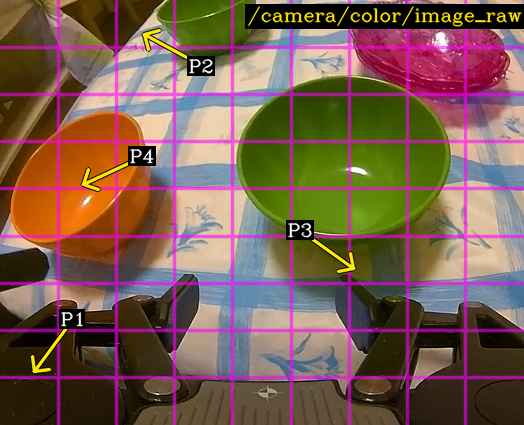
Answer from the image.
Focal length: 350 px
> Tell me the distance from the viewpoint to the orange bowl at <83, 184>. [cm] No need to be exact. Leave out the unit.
36
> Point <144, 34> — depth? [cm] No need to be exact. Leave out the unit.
59
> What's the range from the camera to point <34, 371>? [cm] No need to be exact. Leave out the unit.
5
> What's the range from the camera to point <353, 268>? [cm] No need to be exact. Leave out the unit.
27
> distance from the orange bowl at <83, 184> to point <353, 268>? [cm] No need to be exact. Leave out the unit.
29
